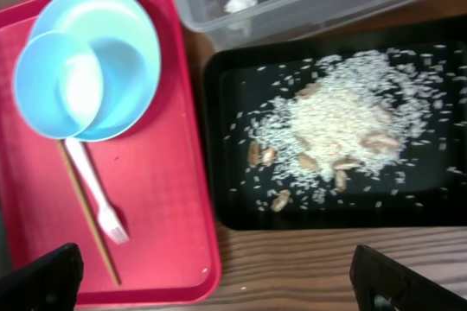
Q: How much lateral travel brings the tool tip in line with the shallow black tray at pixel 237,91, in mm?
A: 22 mm right
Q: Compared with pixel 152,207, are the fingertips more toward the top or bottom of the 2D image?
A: bottom
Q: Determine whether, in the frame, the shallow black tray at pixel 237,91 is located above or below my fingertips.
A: above
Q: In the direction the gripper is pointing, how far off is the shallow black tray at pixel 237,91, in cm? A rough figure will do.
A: 25 cm
